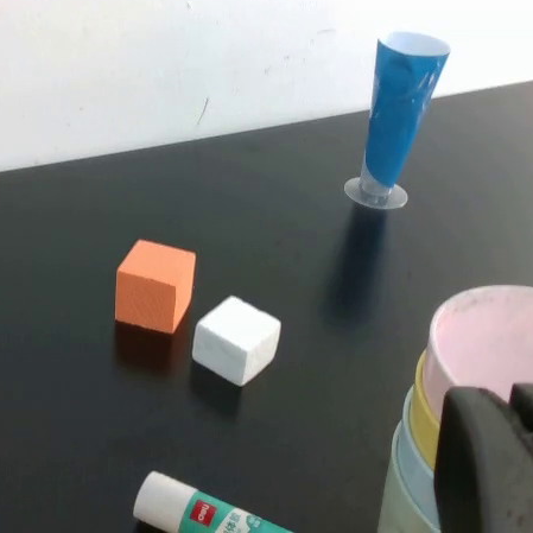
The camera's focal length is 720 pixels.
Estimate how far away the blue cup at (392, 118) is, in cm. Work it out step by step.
Actual size ≈ 13.9 cm
Edges: (368, 206), (417, 34)
Apparent size = √((417 − 368)² + (206 − 34)²) = 179 px
Depth = focal length × actual size / apparent size = 720 × 13.9 / 179 = 55.9 cm
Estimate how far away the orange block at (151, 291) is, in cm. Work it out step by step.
Actual size ≈ 5.1 cm
Edges: (143, 327), (164, 244)
Apparent size = √((164 − 143)² + (327 − 244)²) = 86 px
Depth = focal length × actual size / apparent size = 720 × 5.1 / 86 = 42.7 cm
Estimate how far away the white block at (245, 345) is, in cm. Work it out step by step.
Actual size ≈ 4.6 cm
Edges: (199, 321), (271, 359)
Apparent size = √((271 − 199)² + (359 − 321)²) = 81 px
Depth = focal length × actual size / apparent size = 720 × 4.6 / 81 = 40.9 cm
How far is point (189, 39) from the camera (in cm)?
61.8
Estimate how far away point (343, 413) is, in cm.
37.9
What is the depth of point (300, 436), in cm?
36.2
